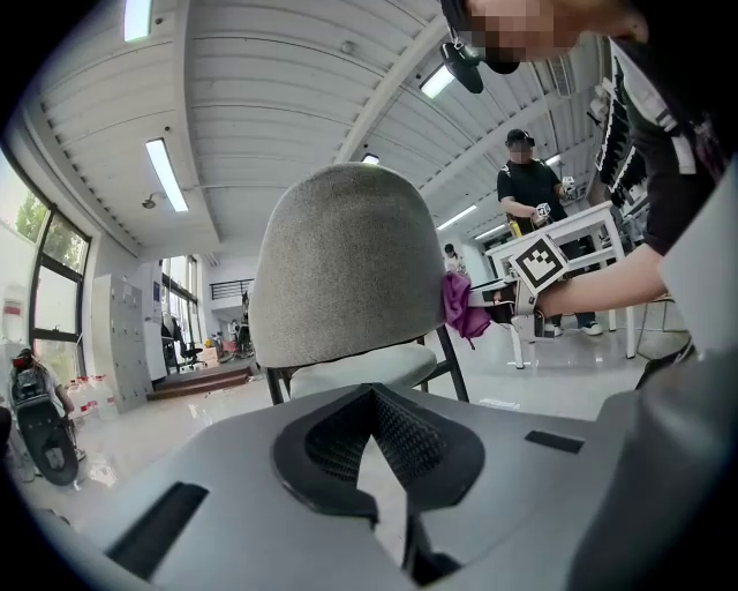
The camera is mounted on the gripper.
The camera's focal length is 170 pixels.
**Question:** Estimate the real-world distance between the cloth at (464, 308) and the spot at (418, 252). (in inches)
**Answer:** Roughly 6 inches

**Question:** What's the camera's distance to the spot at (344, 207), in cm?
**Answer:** Roughly 23 centimeters

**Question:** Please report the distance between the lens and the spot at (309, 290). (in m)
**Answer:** Roughly 0.23 meters

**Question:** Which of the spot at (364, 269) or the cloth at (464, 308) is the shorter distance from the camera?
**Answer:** The spot at (364, 269)

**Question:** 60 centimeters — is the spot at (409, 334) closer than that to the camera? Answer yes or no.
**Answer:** Yes

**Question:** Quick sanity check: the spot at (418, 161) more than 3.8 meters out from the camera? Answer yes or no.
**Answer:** No

